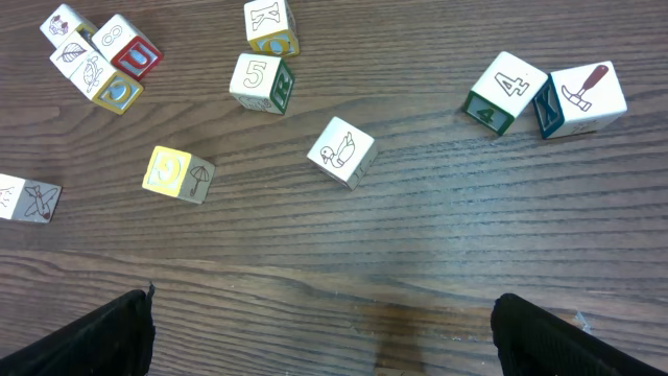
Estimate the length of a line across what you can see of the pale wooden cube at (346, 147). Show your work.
True size ≈ 3.1 cm
Edge pixels: (329, 175), (358, 130)
Size in pixels = √((358 - 329)² + (175 - 130)²) = 54 px
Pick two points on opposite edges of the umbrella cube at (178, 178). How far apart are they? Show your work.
True size ≈ 3.0 cm
Edge pixels: (173, 197), (185, 152)
Size in pixels = √((185 - 173)² + (197 - 152)²) = 47 px
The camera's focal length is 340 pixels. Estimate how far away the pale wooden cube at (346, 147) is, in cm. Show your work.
Distance = focal length · true size / size in pixels = 340 · 3.1 / 54 = 19.5 cm
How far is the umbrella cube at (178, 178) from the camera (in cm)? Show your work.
Distance = focal length · true size / size in pixels = 340 · 3.0 / 47 = 21.7 cm
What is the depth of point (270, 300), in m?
0.220
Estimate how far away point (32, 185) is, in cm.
25.0
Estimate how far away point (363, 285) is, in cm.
21.0
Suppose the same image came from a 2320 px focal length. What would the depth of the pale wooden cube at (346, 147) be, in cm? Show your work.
Distance = focal length · true size / size in pixels = 2320 · 3.1 / 54 = 133.2 cm
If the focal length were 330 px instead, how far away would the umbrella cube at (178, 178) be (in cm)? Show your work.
Distance = focal length · true size / size in pixels = 330 · 3.0 / 47 = 21.1 cm
